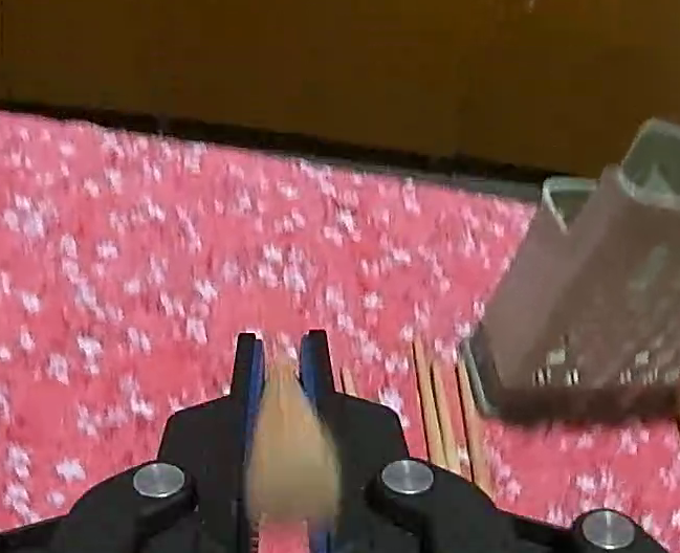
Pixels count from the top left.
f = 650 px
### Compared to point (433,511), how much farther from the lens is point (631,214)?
Point (631,214) sits 6.0 inches further back.

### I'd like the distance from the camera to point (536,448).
It's 11.9 inches away.

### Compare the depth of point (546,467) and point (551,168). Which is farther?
Looks like point (551,168).

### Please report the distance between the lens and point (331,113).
Its depth is about 59.0 inches.

